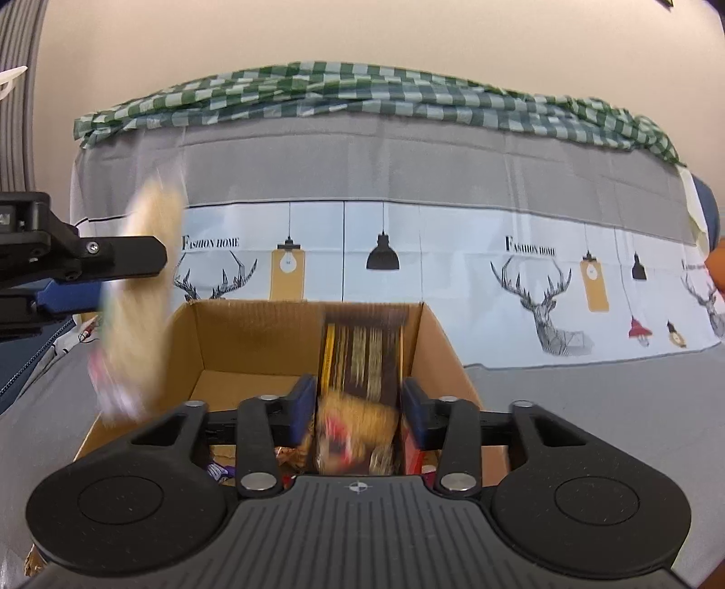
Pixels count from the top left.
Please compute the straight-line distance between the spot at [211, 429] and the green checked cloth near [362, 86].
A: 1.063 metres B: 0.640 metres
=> B
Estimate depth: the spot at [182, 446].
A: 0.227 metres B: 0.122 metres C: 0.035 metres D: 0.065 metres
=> D
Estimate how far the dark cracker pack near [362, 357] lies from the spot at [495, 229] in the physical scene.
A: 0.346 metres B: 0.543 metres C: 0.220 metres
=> B
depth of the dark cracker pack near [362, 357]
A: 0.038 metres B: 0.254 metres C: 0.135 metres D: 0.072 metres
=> C
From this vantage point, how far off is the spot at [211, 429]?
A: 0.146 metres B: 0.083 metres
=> B
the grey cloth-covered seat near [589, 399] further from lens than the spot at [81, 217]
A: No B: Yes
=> A
